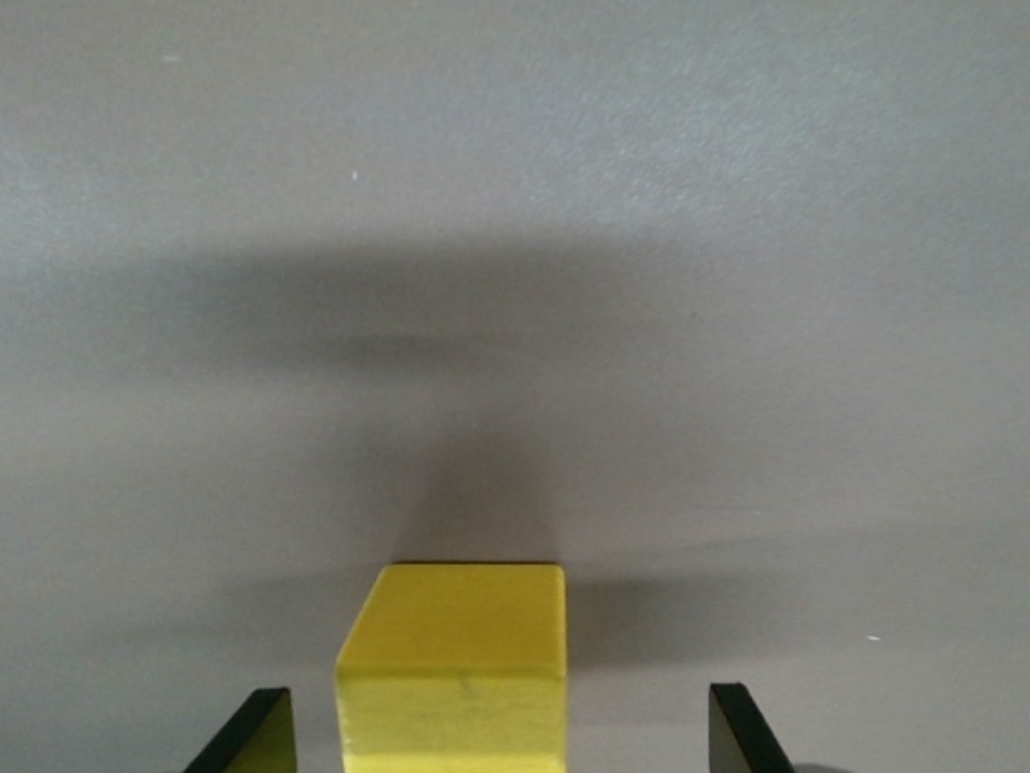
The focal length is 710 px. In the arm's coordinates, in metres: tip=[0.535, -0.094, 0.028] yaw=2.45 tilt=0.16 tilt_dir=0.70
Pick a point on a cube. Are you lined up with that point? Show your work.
Cube: at (451, 704)
Spot straight below the gripper: (502, 698)
Offset right in the image ~ -0.009 m
Offset up in the image ~ 0.012 m
Image right, in the arm's axes = (cos(yaw), sin(yaw)) = (cos(2.45), sin(2.45)) = (-0.770, 0.638)
Image up, in the arm's axes = (-sin(yaw), cos(yaw)) = (-0.638, -0.770)
Move = offset right * image right + offset up * image up = -0.009 * (-0.770, 0.638) + 0.012 * (-0.638, -0.770) = (-0.001, -0.015) m
Goal = tip + move = (0.535, -0.094) + (-0.001, -0.015) = (0.534, -0.109) m
Distance to move = sqrt((-0.001)**2 + (-0.015)**2) = 0.015 m
Lined up (within 0.02 m)? 0.015 < 0.02, so yes
